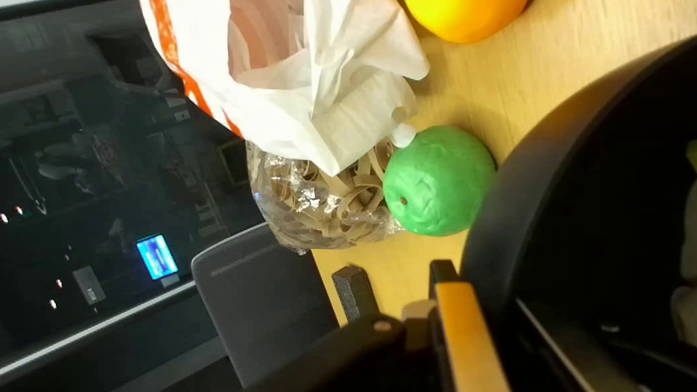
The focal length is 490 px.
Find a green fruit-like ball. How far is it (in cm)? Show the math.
Position in the image: (440, 173)
Edges: (412, 231), (460, 129)
Apparent size = √((460 − 412)² + (231 − 129)²) = 113 px
Actual size ≈ 8.3 cm
Depth = focal length × actual size / apparent size = 490 × 8.3 / 113 = 36.0 cm
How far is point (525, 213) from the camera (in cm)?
12.3
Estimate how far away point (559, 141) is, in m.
0.13
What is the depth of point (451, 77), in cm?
36.6
